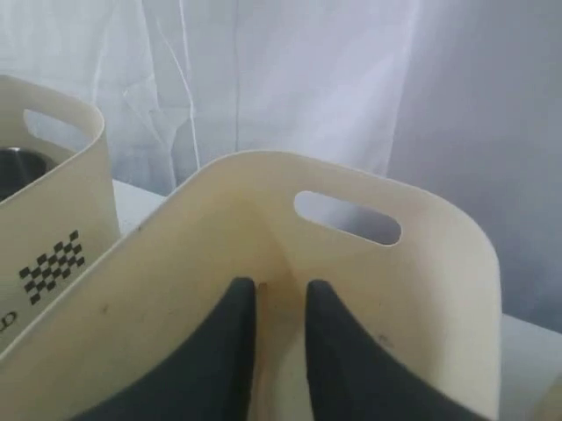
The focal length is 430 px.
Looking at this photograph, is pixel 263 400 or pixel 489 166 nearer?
pixel 263 400

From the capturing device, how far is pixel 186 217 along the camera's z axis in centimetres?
24.4

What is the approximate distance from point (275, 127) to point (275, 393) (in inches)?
9.75

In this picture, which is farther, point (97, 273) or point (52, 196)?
point (52, 196)

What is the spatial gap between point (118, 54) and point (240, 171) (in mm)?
288

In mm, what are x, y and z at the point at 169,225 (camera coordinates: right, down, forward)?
(-60, 18, 236)

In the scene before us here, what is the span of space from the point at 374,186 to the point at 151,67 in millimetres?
307

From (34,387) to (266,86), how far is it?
311 mm

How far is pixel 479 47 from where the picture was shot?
0.326 m

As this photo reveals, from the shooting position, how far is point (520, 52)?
0.319m

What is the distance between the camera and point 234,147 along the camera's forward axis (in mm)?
477

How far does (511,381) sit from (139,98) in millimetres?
443

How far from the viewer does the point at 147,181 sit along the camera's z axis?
0.563 m

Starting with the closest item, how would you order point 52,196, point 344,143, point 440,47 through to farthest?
point 52,196 → point 440,47 → point 344,143

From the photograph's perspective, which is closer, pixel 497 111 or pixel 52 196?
pixel 52 196

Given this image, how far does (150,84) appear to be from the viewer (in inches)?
18.57

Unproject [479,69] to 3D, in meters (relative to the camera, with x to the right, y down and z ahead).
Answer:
(0.153, -0.095, 0.335)

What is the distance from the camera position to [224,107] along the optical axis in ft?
1.479

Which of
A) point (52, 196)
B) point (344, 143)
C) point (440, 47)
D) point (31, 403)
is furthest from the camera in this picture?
point (344, 143)

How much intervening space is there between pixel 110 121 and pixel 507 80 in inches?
16.73

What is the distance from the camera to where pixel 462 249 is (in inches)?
9.16

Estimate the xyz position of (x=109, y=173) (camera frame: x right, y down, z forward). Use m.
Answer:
(-0.124, -0.015, 0.317)

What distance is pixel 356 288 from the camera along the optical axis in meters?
0.310
